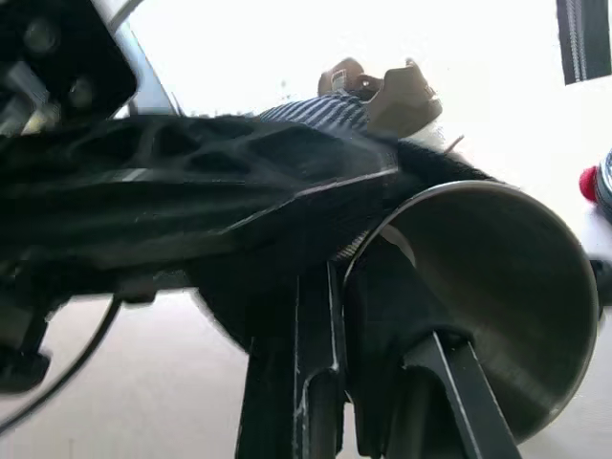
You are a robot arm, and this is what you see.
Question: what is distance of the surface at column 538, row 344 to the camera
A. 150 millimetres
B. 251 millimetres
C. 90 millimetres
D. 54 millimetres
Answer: C

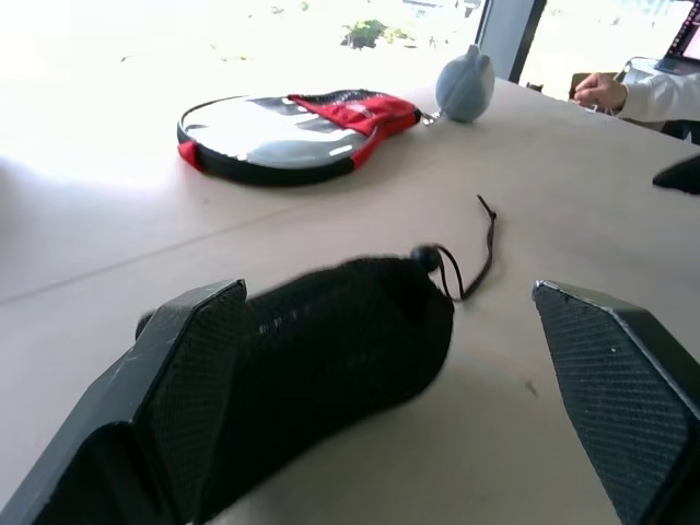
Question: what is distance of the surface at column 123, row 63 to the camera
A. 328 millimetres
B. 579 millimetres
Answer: B

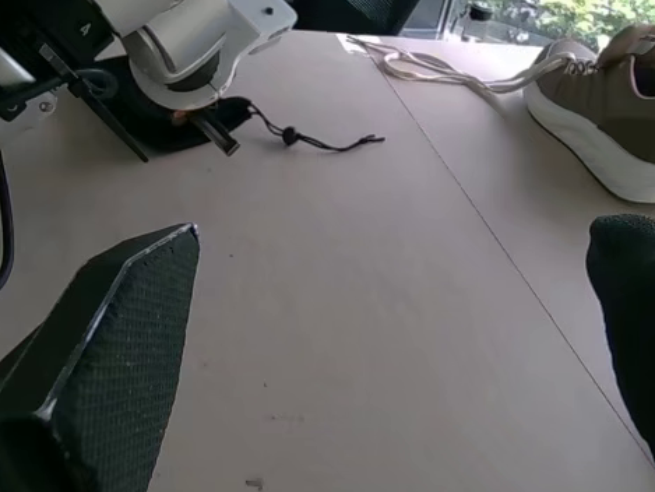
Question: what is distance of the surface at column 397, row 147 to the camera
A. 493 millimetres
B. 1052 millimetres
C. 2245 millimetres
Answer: A

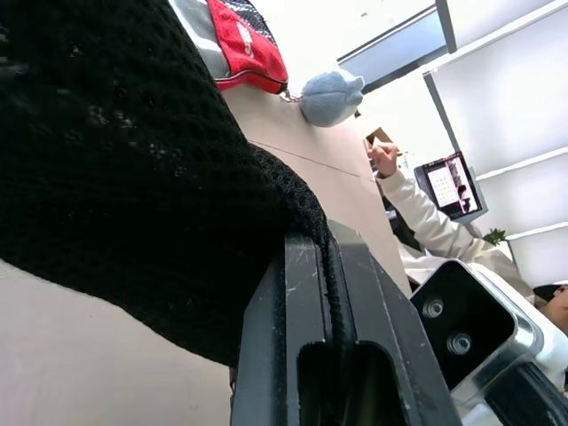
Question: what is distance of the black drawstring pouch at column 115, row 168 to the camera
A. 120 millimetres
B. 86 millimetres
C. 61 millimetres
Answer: C

